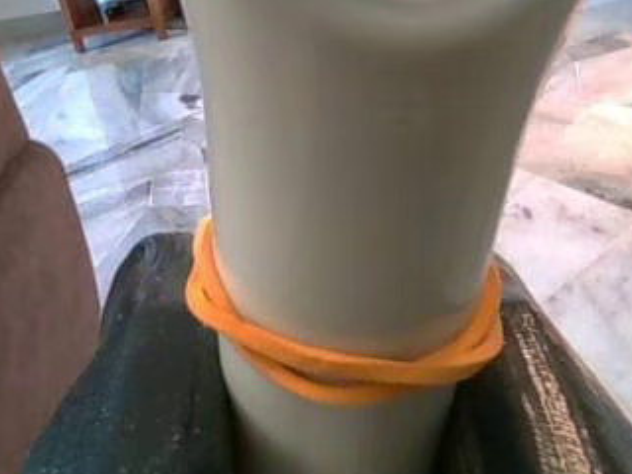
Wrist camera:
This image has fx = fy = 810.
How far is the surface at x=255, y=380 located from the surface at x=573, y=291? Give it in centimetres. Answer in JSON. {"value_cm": 124.6}
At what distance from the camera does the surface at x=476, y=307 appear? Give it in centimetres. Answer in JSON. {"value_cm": 6.4}
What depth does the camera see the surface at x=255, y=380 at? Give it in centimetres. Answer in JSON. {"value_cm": 6.3}
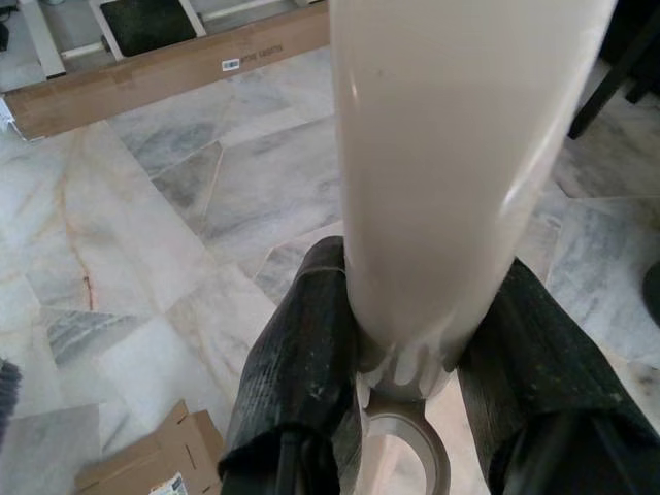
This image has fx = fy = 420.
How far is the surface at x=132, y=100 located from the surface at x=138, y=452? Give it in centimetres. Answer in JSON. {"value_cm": 79.1}
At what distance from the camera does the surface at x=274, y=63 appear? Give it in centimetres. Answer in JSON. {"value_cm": 115.5}
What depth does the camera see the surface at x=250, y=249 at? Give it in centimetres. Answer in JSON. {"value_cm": 86.5}
